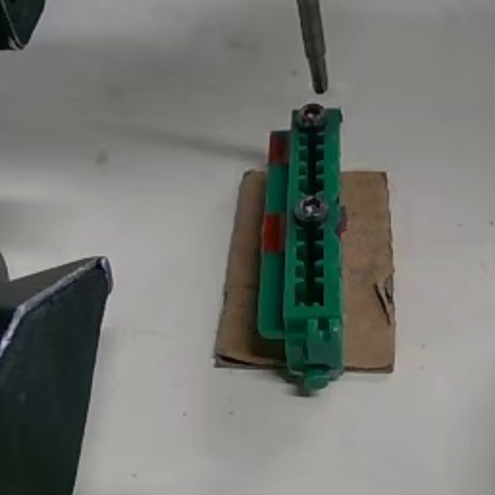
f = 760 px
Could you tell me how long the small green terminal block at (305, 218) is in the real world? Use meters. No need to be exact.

About 0.05 m, I think.

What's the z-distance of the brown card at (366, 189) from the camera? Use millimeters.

Estimated at 132 mm.

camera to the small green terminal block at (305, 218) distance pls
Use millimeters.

That's 113 mm.

